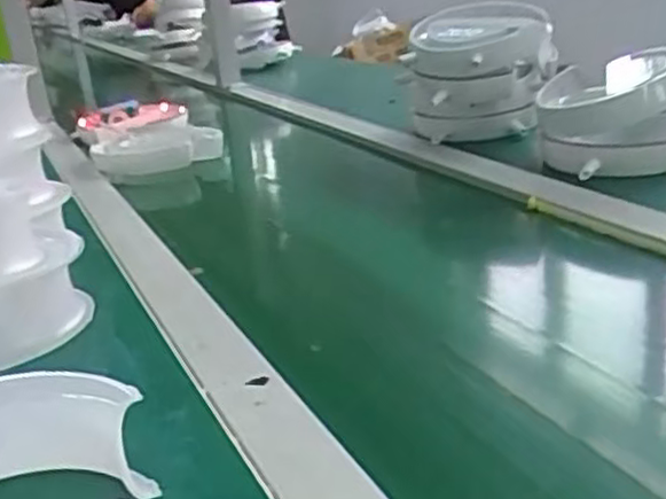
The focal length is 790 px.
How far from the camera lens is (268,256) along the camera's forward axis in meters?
1.22

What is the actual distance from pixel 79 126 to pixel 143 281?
2.052 ft

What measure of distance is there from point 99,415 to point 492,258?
687 millimetres

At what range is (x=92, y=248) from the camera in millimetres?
677

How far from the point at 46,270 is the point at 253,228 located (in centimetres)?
66.0

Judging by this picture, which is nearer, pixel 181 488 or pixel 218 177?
pixel 181 488

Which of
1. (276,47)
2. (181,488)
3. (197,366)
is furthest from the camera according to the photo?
(276,47)

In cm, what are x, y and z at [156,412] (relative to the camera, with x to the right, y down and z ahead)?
(-9.3, 8.5, 41.4)

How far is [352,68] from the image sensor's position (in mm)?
1629

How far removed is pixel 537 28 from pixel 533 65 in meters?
0.04

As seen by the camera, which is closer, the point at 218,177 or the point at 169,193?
the point at 169,193

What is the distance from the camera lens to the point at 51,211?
0.62 meters

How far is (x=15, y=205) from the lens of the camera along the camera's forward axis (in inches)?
20.20

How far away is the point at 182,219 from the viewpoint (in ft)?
3.89

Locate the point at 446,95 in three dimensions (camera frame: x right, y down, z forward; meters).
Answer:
(0.124, -0.168, 0.866)

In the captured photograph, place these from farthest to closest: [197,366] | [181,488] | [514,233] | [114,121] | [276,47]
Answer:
[276,47]
[114,121]
[514,233]
[197,366]
[181,488]

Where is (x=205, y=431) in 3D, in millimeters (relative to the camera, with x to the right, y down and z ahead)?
(-64, 92, 397)

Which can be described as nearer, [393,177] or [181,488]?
[181,488]

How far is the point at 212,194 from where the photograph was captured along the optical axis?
1084 millimetres

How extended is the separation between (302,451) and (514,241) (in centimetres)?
58.1

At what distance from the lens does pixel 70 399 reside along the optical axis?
359 millimetres

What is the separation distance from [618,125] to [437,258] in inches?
14.96

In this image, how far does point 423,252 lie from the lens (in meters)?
1.08
